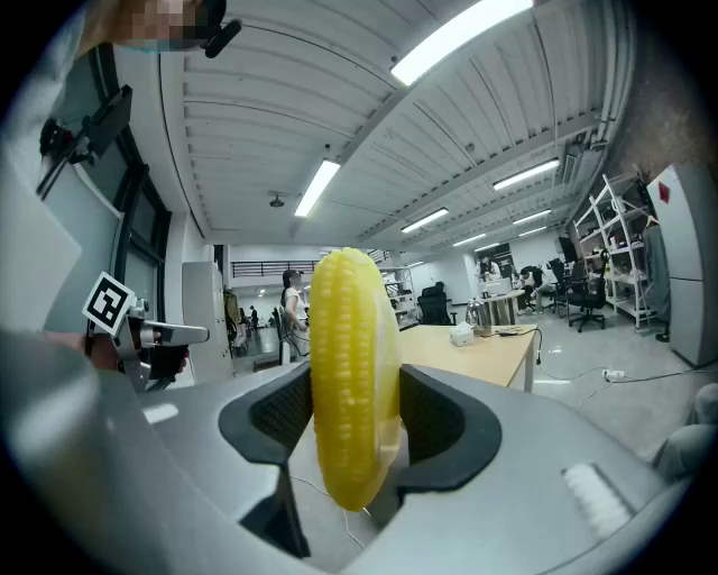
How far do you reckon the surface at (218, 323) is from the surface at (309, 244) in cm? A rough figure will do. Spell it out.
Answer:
two hundred sixty-five centimetres
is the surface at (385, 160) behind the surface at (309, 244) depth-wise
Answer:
nope
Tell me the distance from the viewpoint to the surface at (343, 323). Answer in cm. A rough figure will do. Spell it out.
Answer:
eight centimetres
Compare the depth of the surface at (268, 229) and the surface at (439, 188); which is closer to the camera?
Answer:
the surface at (439, 188)
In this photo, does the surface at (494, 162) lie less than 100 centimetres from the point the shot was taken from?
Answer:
nope
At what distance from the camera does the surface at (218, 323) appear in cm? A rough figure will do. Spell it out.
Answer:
one hundred eighty-six centimetres
